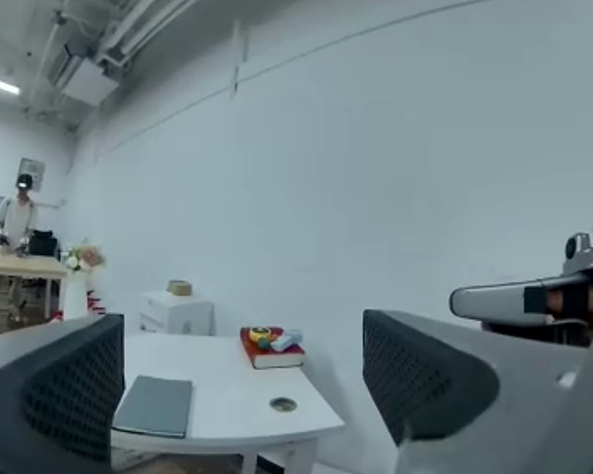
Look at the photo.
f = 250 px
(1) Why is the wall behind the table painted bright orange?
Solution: The wall isn't orange; it's a pale, whitish color.
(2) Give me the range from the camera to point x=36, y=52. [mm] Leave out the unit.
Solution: 1799
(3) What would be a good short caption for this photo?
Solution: Open gripper facing a white table
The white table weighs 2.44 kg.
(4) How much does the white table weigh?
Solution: The white table weighs 2.44 kg.
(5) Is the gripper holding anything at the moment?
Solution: No, its jaws are open with nothing between them.
